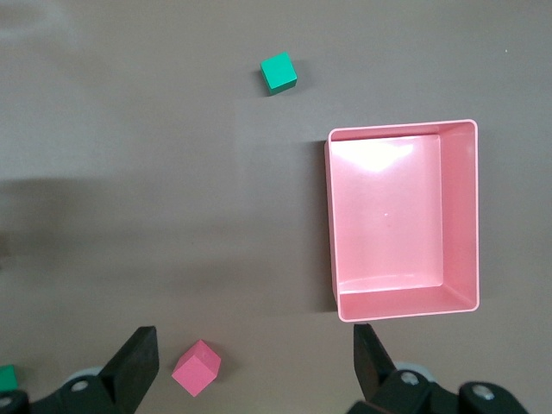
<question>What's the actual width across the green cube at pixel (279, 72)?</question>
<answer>Roughly 50 mm.</answer>
